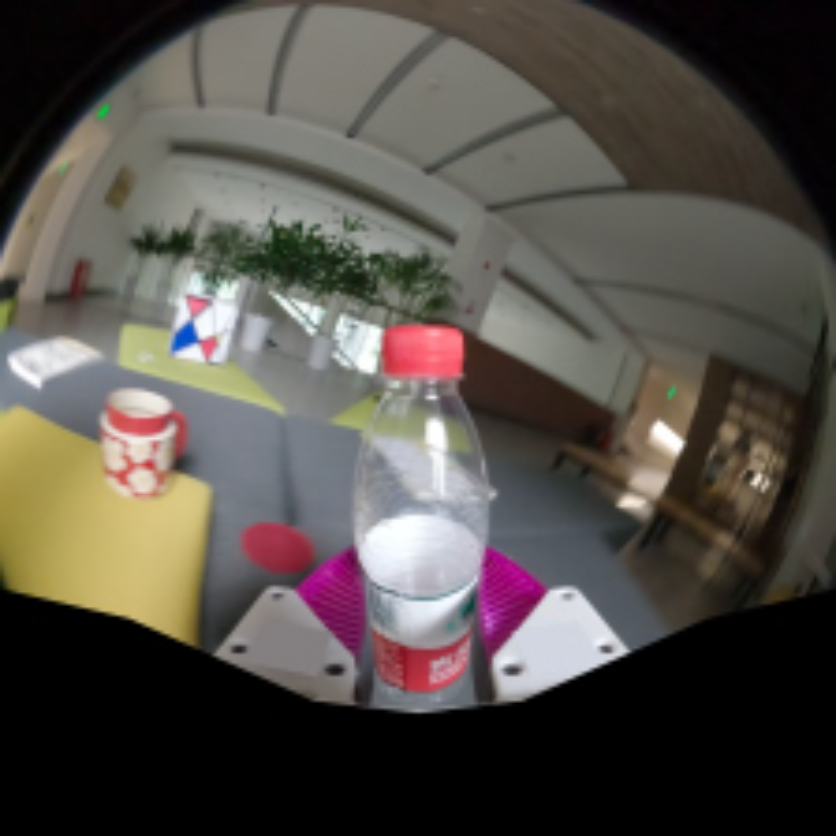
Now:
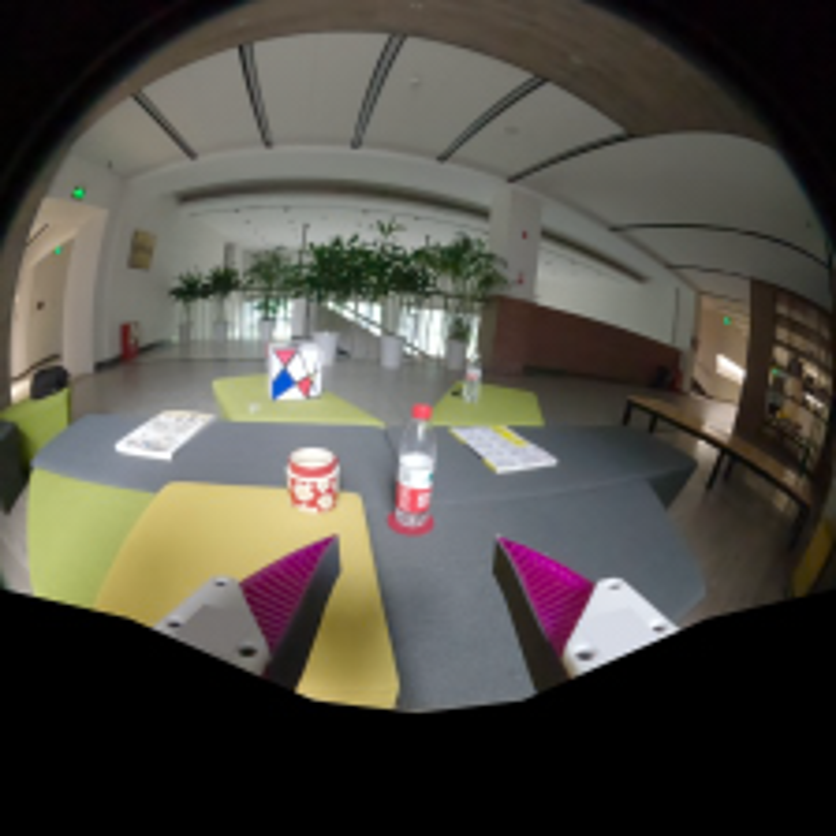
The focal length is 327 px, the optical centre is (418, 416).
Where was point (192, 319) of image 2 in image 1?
[141, 273]
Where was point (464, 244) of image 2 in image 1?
[423, 259]
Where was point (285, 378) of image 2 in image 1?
[189, 333]
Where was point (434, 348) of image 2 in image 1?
[365, 363]
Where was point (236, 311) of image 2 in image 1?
[184, 278]
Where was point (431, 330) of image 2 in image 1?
[365, 344]
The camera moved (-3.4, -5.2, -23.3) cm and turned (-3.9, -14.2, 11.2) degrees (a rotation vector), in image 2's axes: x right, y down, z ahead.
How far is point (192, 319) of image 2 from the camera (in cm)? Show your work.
Match in image 1: (141, 273)
Lens distortion: too large to triangulate
Depth ≈ 538.4 cm
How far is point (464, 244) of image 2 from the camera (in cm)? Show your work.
Match in image 1: (423, 259)
Lens distortion: too large to triangulate
Depth ≈ 386.2 cm
